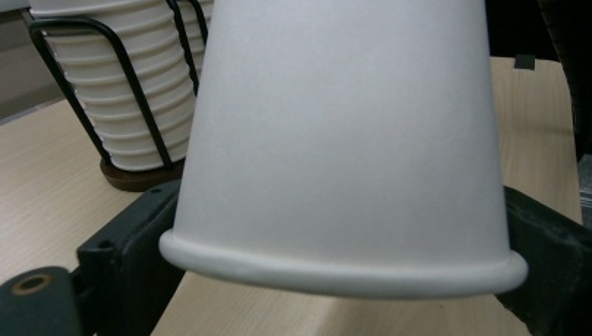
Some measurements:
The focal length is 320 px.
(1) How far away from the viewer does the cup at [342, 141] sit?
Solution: Its depth is about 5.3 cm.
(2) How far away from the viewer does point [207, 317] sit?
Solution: Its depth is about 16.5 cm.
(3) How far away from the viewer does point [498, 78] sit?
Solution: Its depth is about 35.9 cm.
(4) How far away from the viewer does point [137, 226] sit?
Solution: Its depth is about 6.8 cm.
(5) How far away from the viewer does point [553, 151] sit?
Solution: Its depth is about 24.2 cm.
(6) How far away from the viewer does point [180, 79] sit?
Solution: Its depth is about 24.8 cm.
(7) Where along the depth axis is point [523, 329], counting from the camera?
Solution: Approximately 14.1 cm.
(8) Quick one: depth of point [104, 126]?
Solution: I'd estimate 24.1 cm.
